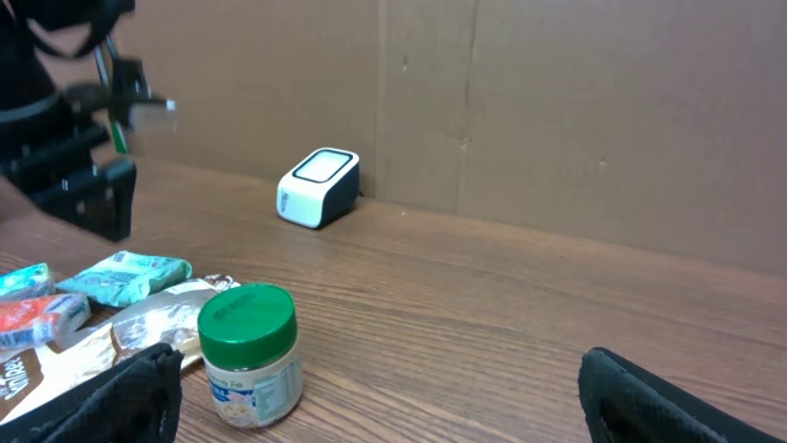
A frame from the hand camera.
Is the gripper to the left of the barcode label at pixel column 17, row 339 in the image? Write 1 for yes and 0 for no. 0
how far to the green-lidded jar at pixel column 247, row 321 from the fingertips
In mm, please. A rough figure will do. Approximately 201 millimetres.
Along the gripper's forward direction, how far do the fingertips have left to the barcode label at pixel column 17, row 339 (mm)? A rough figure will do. Approximately 190 millimetres.
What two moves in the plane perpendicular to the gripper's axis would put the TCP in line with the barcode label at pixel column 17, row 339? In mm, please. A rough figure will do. 318 millimetres to the left, 161 millimetres down.
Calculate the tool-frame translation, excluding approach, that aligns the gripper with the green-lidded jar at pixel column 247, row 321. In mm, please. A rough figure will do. 97 millimetres to the left, 103 millimetres down.
